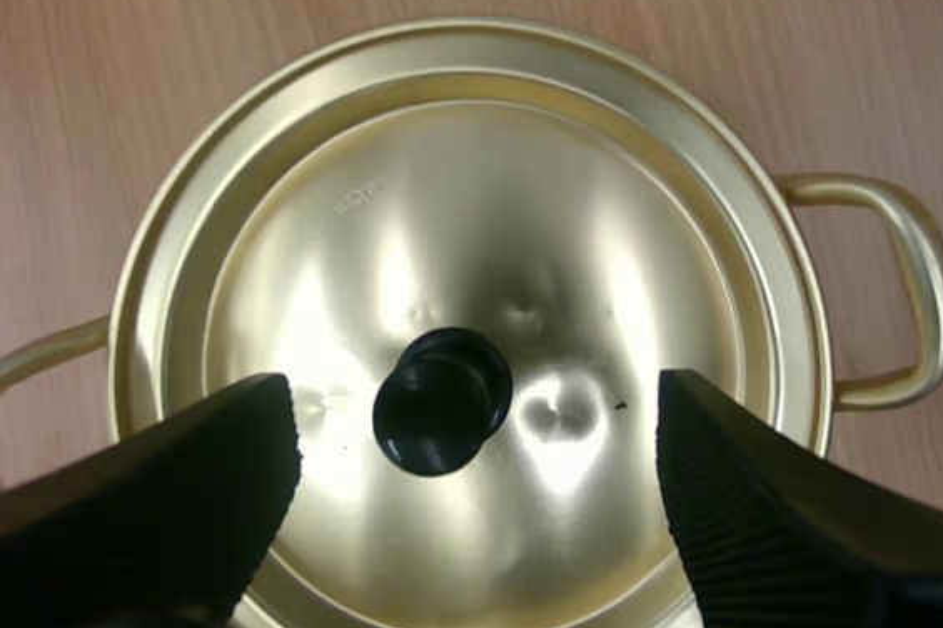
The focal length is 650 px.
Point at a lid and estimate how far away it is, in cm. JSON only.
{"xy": [506, 181], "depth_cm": 17.1}
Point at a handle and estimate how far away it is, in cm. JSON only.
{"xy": [918, 243], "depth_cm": 13.7}
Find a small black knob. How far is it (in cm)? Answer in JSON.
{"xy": [443, 401], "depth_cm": 13.5}
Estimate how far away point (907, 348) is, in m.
0.224
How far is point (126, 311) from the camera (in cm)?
16.4
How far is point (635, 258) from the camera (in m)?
0.168
